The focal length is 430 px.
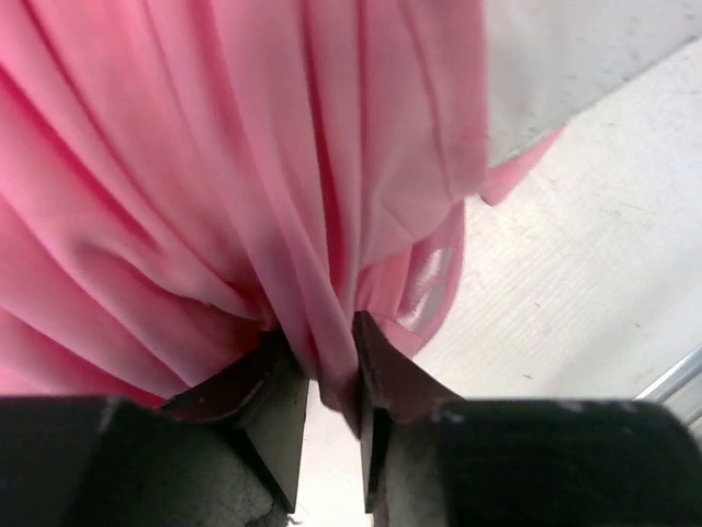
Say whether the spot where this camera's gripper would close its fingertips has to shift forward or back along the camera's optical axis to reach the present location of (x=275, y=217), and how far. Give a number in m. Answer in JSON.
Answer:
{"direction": "back", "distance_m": 0.026}

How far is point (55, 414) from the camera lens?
33 mm

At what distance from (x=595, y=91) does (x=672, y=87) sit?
0.042 meters

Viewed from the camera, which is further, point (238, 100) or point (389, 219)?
point (389, 219)

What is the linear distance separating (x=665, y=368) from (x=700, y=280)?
0.059 metres

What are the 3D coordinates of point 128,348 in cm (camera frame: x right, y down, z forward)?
(-6.7, 2.4, 13.1)

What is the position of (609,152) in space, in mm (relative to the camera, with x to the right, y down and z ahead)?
(138, -62, 226)

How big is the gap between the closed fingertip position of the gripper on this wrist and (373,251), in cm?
3.0

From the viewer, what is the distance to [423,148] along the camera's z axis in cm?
15.6

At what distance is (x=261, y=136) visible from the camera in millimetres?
122

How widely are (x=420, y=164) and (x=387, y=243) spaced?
0.105ft

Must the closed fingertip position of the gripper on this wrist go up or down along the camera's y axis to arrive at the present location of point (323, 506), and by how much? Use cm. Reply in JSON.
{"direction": "down", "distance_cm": 14.4}

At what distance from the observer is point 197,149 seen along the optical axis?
123mm

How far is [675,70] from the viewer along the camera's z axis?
0.215 meters

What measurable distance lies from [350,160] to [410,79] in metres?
0.037

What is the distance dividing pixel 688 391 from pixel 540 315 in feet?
0.393

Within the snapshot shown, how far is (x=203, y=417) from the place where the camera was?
0.206ft

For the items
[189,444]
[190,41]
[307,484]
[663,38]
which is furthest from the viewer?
[307,484]

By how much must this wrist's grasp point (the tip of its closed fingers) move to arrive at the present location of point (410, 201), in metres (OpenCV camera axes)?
(0.028, -0.042, 0.014)

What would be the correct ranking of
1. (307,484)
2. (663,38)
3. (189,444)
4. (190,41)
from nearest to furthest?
(189,444), (190,41), (663,38), (307,484)

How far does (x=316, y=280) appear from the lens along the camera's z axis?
12.2 centimetres

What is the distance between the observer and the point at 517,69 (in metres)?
0.199

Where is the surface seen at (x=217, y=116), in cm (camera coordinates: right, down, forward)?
(-3.7, -4.3, 12.1)

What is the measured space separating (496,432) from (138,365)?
0.127 m

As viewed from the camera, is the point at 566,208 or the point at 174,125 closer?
the point at 174,125

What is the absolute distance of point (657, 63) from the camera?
213 millimetres
